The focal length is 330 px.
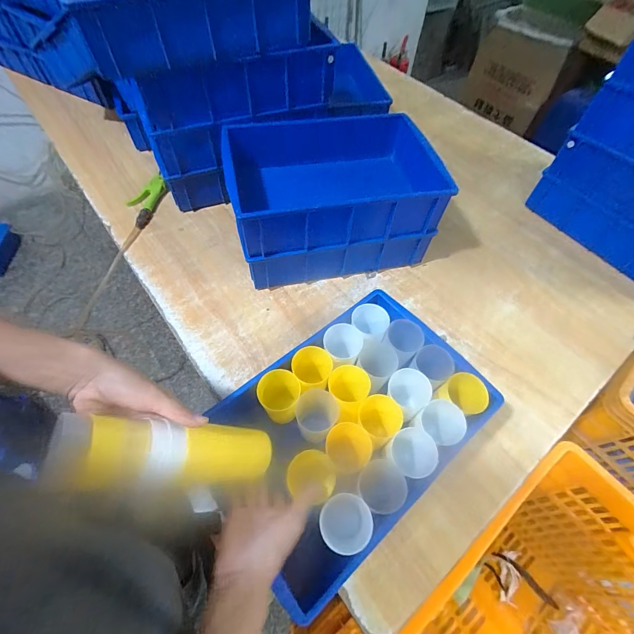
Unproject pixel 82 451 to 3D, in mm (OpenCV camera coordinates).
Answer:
(-197, 113, 282)

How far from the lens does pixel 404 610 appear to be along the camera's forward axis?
44.9cm

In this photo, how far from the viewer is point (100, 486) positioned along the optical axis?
0.283 meters

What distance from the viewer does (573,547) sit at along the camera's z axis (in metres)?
0.683

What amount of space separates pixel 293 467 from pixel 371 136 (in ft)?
2.222

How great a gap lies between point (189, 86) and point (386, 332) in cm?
60.9

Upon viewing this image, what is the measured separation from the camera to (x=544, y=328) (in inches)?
26.97

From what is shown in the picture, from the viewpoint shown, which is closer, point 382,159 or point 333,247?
point 333,247

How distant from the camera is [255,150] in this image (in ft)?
2.349

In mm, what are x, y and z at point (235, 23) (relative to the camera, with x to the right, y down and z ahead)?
(-137, -490, 559)

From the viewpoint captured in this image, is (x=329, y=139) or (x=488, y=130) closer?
(x=329, y=139)

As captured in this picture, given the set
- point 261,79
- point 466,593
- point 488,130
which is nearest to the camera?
point 261,79

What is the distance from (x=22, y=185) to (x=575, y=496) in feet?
7.969

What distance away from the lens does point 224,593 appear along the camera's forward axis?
30.3cm

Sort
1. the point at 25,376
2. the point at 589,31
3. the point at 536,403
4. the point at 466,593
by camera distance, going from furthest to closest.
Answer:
the point at 589,31
the point at 466,593
the point at 536,403
the point at 25,376

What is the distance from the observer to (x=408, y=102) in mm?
1119

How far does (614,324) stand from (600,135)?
15.57 inches

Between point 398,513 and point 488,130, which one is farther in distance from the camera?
point 488,130

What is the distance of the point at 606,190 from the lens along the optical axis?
0.757 m

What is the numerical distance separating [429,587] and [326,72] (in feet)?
2.960

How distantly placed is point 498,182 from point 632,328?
481 millimetres

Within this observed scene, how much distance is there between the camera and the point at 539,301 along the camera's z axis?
28.07 inches

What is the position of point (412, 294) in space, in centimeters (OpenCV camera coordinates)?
(20.6, -4.8, 72.4)
